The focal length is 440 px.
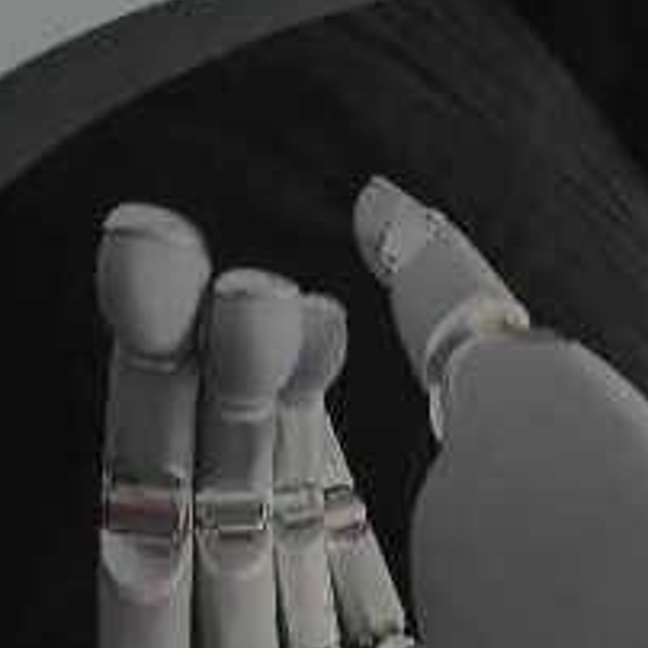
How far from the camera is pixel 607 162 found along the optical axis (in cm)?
188.5

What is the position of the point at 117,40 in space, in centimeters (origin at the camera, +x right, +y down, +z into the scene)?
(-13.7, -14.7, 24.9)

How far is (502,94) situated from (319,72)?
86.7 centimetres

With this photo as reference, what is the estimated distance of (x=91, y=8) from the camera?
20.6cm

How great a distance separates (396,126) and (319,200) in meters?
0.37

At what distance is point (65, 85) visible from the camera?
235 mm

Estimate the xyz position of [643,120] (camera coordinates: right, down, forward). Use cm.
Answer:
(185.6, -107.6, 205.9)

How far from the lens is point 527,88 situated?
1729 millimetres

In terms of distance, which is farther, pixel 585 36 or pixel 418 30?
pixel 585 36

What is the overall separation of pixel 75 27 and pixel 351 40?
3.955 feet

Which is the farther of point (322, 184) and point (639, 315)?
point (639, 315)

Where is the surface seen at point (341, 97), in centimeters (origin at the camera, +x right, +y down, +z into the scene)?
(3.3, -48.3, 111.2)

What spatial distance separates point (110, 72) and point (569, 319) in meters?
1.24

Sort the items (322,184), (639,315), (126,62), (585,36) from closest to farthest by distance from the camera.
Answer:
(126,62)
(322,184)
(639,315)
(585,36)

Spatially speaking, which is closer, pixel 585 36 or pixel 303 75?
pixel 303 75

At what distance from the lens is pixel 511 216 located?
4.031 ft

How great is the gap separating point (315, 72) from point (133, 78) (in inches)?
36.29

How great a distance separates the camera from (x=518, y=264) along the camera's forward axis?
1.15 metres

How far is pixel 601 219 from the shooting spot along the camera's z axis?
1.54 m

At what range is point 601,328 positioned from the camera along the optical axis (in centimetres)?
120.4

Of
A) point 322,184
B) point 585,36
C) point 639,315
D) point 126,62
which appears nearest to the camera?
point 126,62

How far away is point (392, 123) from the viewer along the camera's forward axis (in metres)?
1.16

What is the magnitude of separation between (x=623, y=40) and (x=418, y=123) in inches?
70.63
